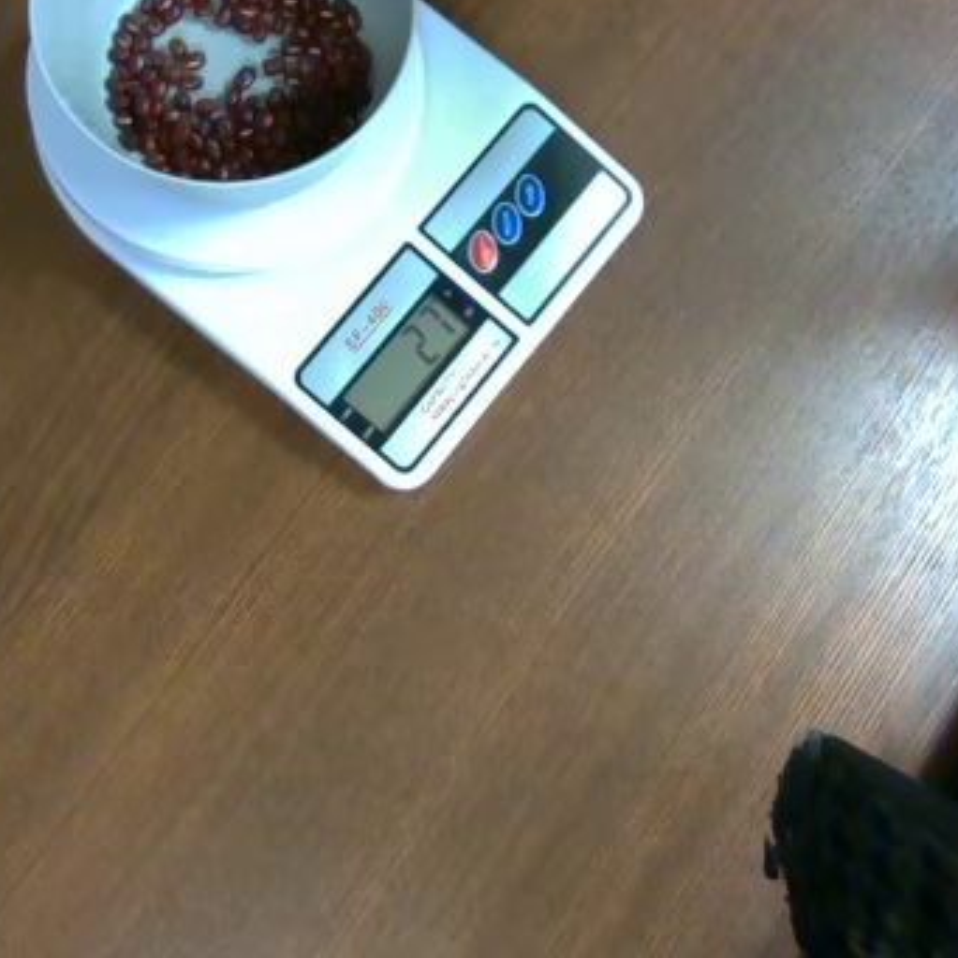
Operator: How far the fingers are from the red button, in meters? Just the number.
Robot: 0.276
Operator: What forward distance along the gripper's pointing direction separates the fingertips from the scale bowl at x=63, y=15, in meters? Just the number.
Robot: 0.253
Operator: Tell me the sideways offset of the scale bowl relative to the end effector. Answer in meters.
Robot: left by 0.098
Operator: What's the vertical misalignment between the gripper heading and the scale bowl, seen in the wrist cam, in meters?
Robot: up by 0.071
